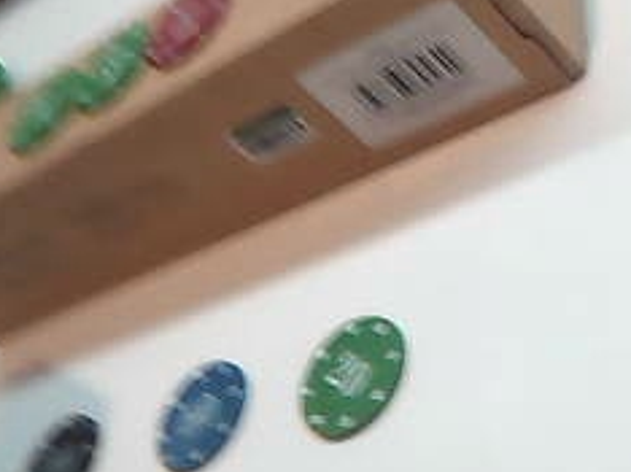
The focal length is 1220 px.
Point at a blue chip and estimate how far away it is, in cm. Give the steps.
Location: (206, 411)
Endpoints: (168, 468), (237, 365)
Apparent size = √((237 − 168)² + (468 − 365)²) = 124 px
True size ≈ 3.9 cm
Depth = focal length × true size ÷ apparent size = 1220 × 3.9 ÷ 124 = 38.4 cm
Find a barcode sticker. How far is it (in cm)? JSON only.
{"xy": [427, 68], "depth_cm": 37.4}
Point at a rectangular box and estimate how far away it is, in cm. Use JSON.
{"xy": [408, 9], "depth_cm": 35.8}
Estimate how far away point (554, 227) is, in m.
0.339
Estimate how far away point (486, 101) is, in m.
0.379
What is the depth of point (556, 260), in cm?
33.2
